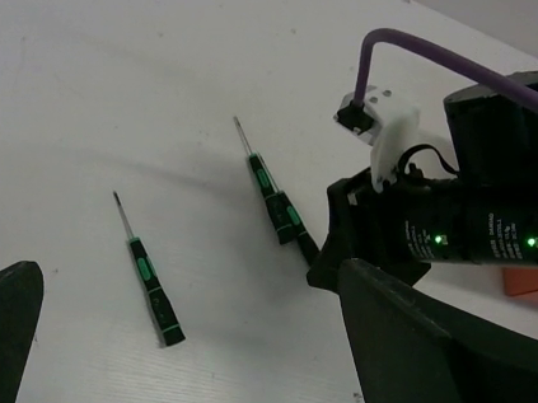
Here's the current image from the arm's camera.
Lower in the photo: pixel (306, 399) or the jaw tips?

pixel (306, 399)

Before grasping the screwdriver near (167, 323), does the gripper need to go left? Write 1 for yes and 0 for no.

1

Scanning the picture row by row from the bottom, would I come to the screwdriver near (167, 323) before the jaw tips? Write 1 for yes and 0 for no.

1

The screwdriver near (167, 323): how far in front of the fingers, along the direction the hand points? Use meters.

~0.106 meters

